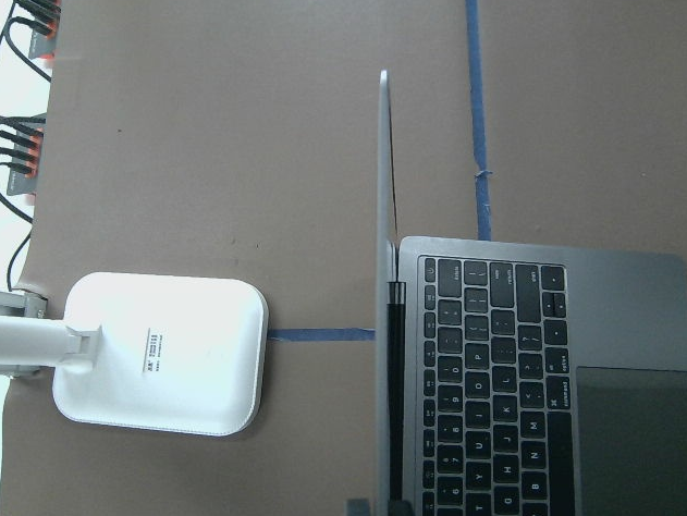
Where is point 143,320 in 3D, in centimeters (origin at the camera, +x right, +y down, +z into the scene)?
(-16.2, 5.1, 40.9)

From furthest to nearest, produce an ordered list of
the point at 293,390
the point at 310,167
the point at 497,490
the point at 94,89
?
the point at 94,89 > the point at 310,167 > the point at 293,390 > the point at 497,490

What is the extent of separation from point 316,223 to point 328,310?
7.4 cm

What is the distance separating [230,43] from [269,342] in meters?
0.282

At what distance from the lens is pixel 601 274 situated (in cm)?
37.6

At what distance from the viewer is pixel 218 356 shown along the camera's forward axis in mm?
395

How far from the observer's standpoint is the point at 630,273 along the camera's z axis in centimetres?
37.4

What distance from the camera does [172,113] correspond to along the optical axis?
0.469 m

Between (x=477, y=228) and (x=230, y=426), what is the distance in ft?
0.809

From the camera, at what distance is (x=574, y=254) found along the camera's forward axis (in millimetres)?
382

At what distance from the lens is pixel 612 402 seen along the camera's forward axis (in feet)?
1.171

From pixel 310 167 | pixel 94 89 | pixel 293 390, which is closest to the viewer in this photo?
pixel 293 390

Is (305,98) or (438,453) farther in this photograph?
(305,98)

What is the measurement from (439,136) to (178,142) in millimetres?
234

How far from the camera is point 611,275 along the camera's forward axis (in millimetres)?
375

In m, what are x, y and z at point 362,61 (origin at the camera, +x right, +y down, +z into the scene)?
(0.016, -0.174, 0.450)

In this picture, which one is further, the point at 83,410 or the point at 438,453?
the point at 83,410

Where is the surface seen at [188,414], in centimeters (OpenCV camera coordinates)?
(-12.0, 12.1, 39.1)

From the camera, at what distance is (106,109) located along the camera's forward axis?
1.581 feet

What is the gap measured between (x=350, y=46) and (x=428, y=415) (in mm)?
321

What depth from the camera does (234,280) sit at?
1.344 ft

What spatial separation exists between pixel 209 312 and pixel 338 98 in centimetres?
21.5
